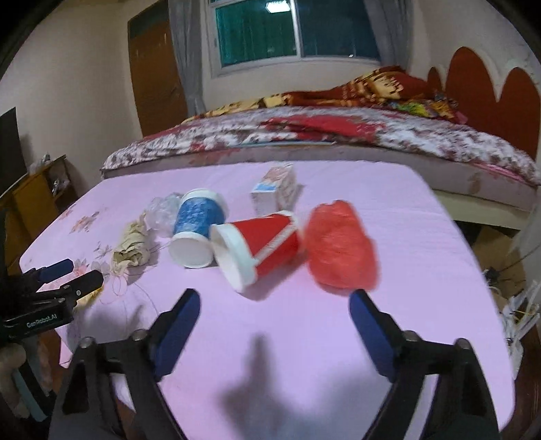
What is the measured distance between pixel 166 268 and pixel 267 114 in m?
0.730

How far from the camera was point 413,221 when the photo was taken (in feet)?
0.842

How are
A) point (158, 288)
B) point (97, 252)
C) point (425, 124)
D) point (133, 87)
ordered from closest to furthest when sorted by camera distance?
1. point (158, 288)
2. point (97, 252)
3. point (425, 124)
4. point (133, 87)

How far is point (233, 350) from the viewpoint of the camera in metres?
0.152

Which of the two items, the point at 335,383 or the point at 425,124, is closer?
the point at 335,383

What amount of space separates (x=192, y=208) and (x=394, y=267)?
244 mm

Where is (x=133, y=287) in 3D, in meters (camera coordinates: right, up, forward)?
(-0.181, -0.085, 0.223)

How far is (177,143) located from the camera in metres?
0.637

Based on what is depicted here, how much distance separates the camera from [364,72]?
1430 mm

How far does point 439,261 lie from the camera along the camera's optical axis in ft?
0.618

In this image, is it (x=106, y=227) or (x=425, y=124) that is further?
(x=425, y=124)

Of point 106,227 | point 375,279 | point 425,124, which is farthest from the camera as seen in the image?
point 425,124

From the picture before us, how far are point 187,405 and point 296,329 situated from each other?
0.383ft

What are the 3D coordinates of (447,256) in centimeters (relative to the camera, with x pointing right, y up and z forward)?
(21.9, -4.1, 19.0)

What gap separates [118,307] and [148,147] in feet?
2.246

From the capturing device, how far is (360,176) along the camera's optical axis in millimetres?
395

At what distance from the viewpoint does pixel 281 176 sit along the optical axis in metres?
0.317

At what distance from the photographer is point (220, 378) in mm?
129

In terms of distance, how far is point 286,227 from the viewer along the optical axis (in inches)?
8.11

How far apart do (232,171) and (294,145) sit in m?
0.179

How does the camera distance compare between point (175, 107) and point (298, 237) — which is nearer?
point (298, 237)

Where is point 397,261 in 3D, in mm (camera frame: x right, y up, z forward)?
(144, -45, 204)

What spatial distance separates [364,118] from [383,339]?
711 mm
